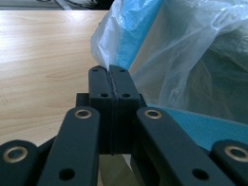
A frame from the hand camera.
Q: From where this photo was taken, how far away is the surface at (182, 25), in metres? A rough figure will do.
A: 0.14
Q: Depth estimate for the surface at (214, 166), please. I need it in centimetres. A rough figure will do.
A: 6
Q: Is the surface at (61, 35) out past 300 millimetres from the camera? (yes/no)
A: yes
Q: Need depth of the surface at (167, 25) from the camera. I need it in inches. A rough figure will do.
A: 6
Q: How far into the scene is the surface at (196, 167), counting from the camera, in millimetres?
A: 59
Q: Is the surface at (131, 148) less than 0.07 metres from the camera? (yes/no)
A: no
